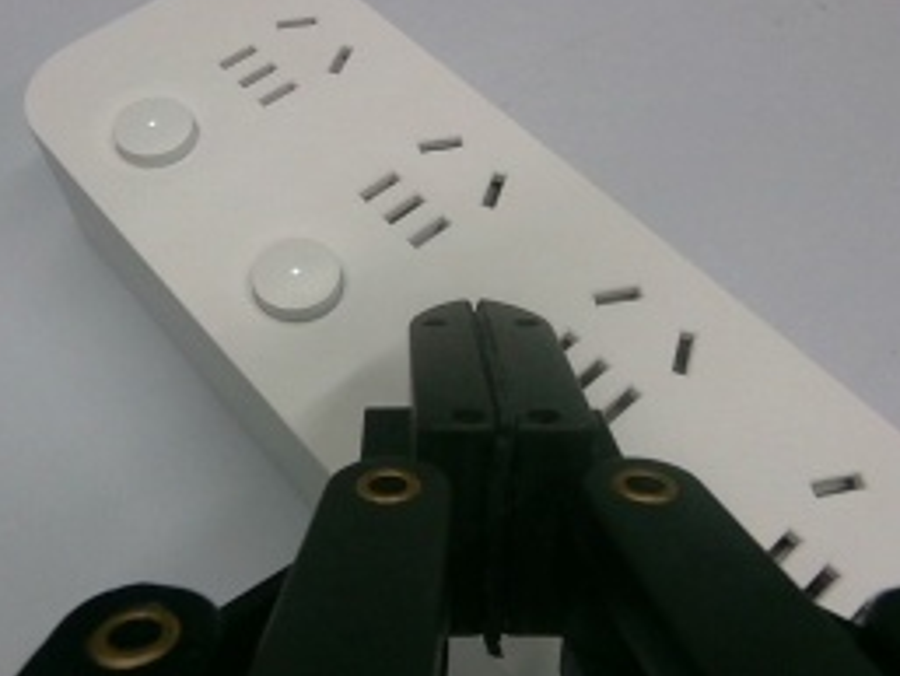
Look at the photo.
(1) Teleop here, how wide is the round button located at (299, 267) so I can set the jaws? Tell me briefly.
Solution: roughly 1.4 centimeters
